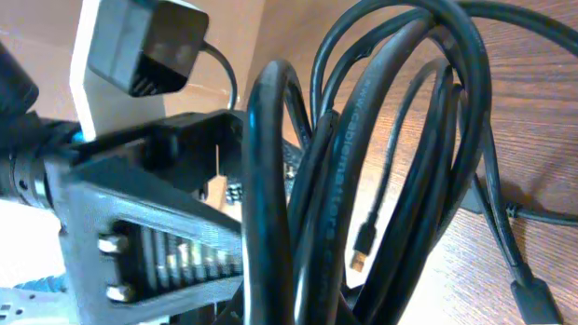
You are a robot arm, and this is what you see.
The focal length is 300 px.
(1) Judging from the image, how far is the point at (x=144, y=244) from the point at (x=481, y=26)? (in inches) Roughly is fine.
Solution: Around 11in, point to point.
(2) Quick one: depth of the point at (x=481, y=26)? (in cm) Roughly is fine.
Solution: It's 24cm away.
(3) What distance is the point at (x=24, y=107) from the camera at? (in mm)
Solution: About 160mm.
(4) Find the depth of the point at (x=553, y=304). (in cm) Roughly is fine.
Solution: Roughly 17cm from the viewpoint.
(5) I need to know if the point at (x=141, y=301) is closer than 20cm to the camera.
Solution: Yep.
